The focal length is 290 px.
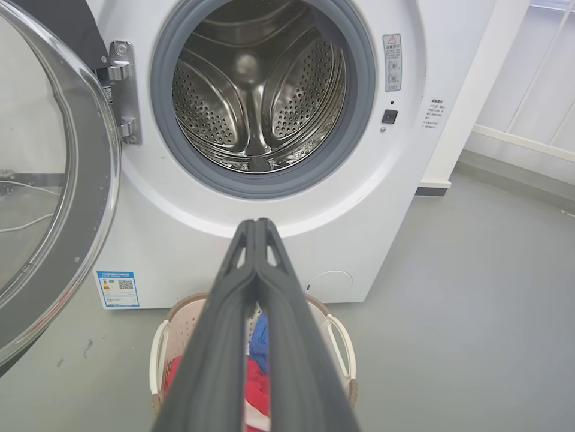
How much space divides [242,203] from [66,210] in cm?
27.5

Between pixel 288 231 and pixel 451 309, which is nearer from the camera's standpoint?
pixel 288 231

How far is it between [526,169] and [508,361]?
4.598ft

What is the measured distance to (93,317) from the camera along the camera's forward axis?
2.026 feet

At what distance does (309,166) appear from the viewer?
20.96 inches

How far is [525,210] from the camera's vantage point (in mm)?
1382

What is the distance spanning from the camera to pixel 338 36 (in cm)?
41.6

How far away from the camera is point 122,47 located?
1.191 feet

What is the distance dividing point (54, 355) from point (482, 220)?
1461 millimetres

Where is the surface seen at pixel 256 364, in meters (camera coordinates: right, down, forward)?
(-0.056, 0.265, 0.529)

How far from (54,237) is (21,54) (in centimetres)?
18.6

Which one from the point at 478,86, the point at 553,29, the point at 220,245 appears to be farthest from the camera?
the point at 553,29

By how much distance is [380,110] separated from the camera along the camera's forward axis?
1.581ft

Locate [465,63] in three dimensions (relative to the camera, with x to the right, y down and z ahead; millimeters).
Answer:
(265, -228, 441)

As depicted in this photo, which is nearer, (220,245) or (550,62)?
(220,245)

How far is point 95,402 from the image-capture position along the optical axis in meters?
0.489

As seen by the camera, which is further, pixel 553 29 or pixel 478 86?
pixel 553 29

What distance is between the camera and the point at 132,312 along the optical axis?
64.2cm

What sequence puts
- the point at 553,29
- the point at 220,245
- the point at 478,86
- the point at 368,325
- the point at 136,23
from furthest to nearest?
the point at 553,29, the point at 478,86, the point at 368,325, the point at 220,245, the point at 136,23

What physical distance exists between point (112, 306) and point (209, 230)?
28.8 centimetres

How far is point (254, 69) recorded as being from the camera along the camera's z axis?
75.0 centimetres

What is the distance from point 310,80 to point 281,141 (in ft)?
0.606

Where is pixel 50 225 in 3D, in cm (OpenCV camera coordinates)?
(-26.2, 1.1, 30.5)
